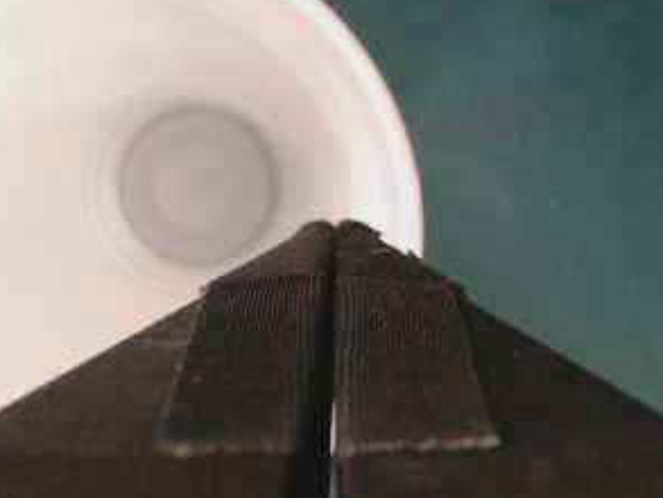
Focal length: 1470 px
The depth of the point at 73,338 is 9 inches.
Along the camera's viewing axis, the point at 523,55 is 10 inches out.
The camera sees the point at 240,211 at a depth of 10 inches.
